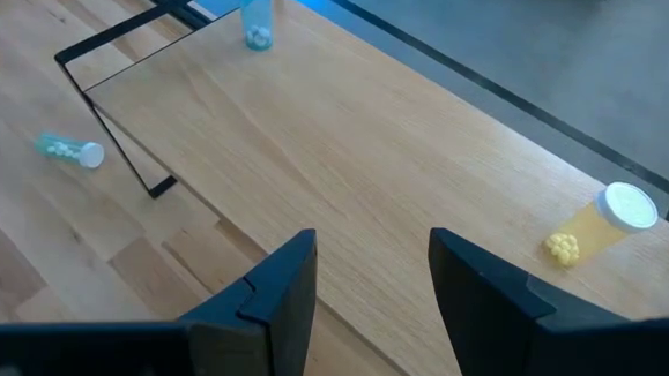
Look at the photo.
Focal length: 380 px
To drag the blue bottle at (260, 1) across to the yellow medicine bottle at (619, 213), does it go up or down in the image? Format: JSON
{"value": "down"}
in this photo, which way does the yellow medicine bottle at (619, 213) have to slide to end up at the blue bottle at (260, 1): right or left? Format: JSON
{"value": "left"}
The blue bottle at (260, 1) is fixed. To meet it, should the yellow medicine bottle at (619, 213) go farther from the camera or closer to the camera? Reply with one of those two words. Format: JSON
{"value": "farther"}
